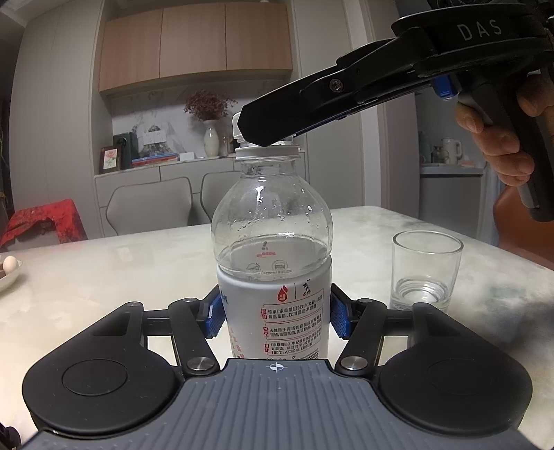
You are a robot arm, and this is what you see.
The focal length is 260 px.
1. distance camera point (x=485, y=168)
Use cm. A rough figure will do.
I'd say 162 centimetres.
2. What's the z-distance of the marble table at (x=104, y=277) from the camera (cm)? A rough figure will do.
I'd say 38 centimetres.
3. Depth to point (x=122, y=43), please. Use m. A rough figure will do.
About 1.09 metres from the camera.
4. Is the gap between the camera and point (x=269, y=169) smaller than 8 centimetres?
No
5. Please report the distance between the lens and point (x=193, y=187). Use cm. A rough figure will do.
134 centimetres from the camera.
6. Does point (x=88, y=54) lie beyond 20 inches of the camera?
Yes
